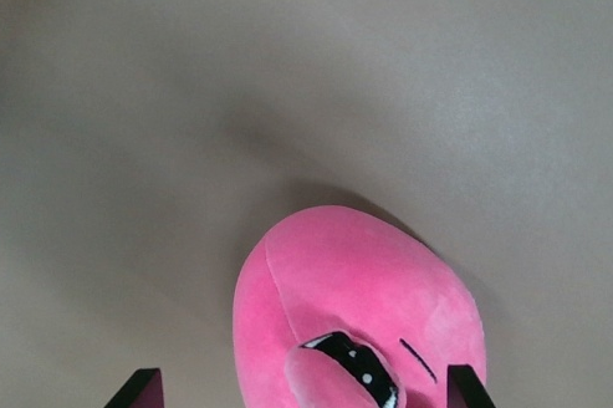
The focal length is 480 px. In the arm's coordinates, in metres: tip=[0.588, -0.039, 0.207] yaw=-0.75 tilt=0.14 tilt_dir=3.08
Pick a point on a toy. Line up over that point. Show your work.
Toy: at (335, 297)
Where the gripper would land: (335, 273)
Error right in the image: about 0.000 m
Error up in the image: about -0.009 m
Image right, in the arm's axes = (cos(yaw), sin(yaw)) = (cos(-0.75), sin(-0.75)) = (0.732, -0.682)
Image up, in the arm's axes = (-sin(yaw), cos(yaw)) = (0.682, 0.732)
Move = error right * image right + error up * image up = 0.000 * (0.732, -0.682) + (-0.009) * (0.682, 0.732) = (-0.006, -0.007) m
New position = tip + move = (0.588, -0.039) + (-0.006, -0.007) = (0.582, -0.046) m
Distance to move = sqrt((-0.006)^2 + (-0.007)^2) = 0.009 m
Already lined up (within 0.02 m)? 0.009 < 0.02, so yes
